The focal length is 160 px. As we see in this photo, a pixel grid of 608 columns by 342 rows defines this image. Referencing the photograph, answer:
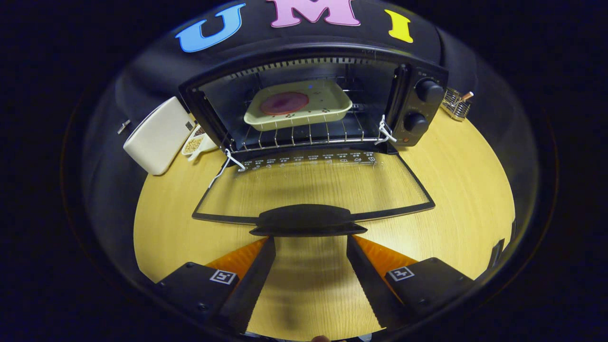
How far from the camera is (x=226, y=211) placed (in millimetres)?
225

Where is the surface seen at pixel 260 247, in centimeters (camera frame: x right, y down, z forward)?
(-4.4, 7.3, 12.4)

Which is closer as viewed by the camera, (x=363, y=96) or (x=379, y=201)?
(x=379, y=201)

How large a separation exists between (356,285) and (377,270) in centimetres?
11.3

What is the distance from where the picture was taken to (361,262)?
9.6 cm

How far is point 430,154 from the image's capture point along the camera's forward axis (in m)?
0.242

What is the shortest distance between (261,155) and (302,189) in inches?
4.00

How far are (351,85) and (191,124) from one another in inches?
19.22

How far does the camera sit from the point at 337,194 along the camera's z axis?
8.69 inches

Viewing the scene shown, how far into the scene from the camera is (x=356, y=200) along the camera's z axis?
0.211 m

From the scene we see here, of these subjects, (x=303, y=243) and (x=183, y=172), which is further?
(x=183, y=172)

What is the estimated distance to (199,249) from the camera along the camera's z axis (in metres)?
0.186

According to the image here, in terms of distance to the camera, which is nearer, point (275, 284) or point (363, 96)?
point (275, 284)

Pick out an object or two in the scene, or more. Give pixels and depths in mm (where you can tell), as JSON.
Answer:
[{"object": "white box-shaped appliance", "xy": [159, 135]}, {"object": "black toaster oven", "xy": [418, 102], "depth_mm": 147}, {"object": "wire rack", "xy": [304, 135]}, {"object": "cream tray", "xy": [299, 109], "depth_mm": 207}, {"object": "small wire basket", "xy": [456, 105]}]

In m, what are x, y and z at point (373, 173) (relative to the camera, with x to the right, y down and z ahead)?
(0.102, -0.008, 0.233)

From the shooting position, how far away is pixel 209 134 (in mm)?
203

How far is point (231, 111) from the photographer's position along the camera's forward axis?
22.6cm

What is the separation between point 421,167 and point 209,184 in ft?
1.315
